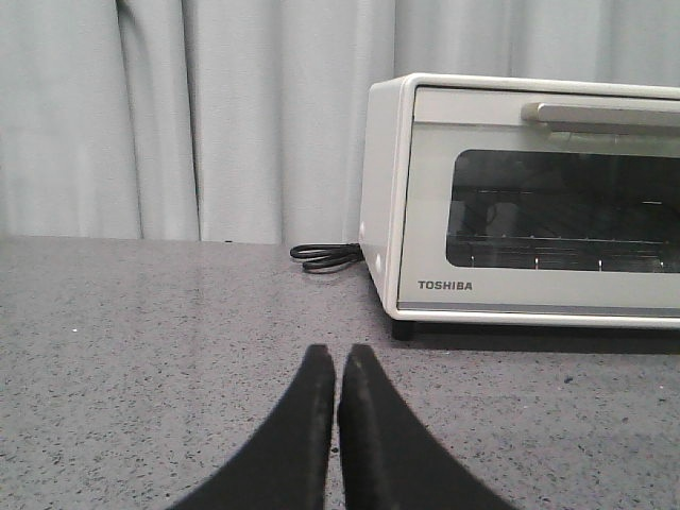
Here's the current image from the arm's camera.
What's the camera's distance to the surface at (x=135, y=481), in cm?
Approximately 25.8 centimetres.
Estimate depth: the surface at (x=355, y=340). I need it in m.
The camera is 0.415 metres from the surface at (x=355, y=340).
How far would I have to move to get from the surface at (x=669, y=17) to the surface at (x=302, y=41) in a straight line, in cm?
Straight line: 47.5 centimetres.
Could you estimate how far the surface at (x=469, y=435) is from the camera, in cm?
Approximately 30.3 centimetres.
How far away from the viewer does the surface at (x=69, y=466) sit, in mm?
Close to 265 millimetres.
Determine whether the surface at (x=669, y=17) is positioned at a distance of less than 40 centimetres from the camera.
No
